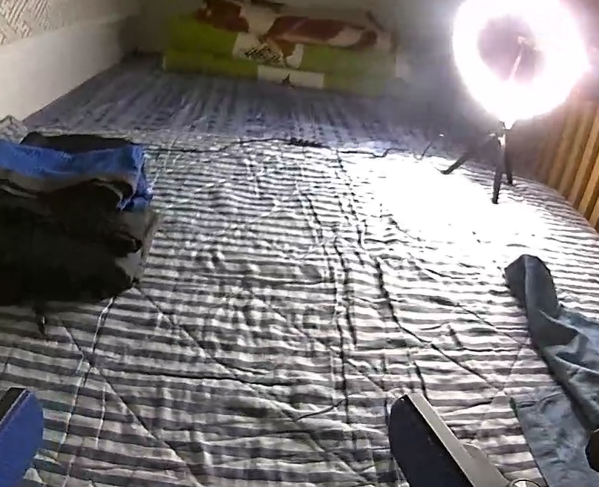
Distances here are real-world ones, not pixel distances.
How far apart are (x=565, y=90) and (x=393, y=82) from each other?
0.841m

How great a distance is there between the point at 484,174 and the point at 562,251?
13.53 inches

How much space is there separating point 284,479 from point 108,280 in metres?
0.319

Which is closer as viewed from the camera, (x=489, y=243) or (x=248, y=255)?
(x=248, y=255)

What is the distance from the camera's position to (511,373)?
0.568 meters

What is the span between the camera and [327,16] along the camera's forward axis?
181.3cm

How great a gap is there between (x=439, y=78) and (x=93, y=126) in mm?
1244

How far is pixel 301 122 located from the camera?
1.249 metres

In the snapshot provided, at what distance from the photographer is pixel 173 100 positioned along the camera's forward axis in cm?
128.6

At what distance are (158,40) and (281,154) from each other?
121.5cm

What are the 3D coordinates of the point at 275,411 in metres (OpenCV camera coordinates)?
(-0.022, 0.176, 0.462)

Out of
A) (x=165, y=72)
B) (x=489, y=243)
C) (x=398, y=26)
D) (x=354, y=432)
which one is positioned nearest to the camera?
(x=354, y=432)

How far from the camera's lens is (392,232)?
813 mm

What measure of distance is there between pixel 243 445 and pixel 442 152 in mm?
1045

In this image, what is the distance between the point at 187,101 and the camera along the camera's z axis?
1.301 meters

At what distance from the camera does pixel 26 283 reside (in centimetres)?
52.1

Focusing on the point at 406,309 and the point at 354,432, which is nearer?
the point at 354,432

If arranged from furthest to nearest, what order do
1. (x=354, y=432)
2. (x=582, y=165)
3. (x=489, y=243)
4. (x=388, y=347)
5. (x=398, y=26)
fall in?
(x=398, y=26) > (x=582, y=165) > (x=489, y=243) > (x=388, y=347) > (x=354, y=432)

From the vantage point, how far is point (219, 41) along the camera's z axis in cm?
153.0

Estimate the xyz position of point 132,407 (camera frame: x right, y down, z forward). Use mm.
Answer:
(-168, 170, 430)

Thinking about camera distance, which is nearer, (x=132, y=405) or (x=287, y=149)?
(x=132, y=405)

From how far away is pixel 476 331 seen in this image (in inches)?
24.73

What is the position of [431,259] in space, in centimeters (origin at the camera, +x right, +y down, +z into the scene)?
(22.6, 2.5, 76.0)
